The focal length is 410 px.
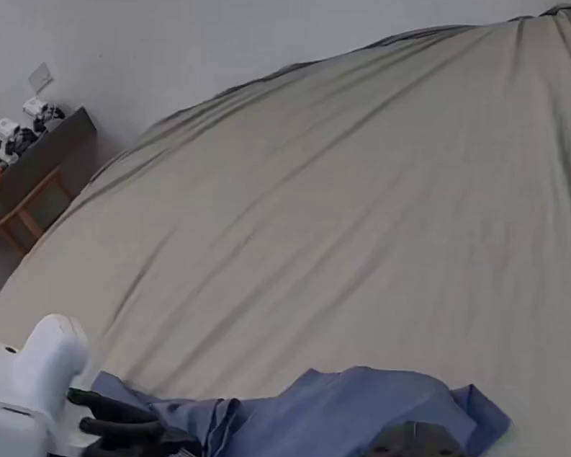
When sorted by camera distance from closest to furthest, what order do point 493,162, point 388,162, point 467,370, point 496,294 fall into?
point 467,370 → point 496,294 → point 493,162 → point 388,162

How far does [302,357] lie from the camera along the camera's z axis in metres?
0.369

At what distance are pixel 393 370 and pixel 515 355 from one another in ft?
0.314

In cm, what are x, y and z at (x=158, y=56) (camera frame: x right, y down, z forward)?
(-53.8, -67.1, 154.2)

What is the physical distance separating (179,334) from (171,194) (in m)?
0.478

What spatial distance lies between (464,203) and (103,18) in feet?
5.494

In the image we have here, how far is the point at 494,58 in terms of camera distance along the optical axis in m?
0.774

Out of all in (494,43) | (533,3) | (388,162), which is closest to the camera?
(388,162)

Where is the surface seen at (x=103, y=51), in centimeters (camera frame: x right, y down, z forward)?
(-82.1, -73.8, 159.7)

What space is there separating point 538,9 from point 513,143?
2.923 feet

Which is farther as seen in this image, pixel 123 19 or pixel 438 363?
pixel 123 19

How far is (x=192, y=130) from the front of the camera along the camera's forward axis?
1.270 meters

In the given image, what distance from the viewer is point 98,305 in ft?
2.182

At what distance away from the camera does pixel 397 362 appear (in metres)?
0.314

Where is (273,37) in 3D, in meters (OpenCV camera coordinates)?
(-0.072, -0.661, 1.362)

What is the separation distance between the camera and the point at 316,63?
135.3cm

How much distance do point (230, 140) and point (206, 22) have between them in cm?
67.7

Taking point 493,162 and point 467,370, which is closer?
point 467,370

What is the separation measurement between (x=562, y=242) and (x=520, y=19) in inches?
40.18

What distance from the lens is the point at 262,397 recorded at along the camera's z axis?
349 mm

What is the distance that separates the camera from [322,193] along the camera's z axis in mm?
592

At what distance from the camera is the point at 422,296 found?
0.356 metres

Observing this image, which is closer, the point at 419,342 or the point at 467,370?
the point at 467,370
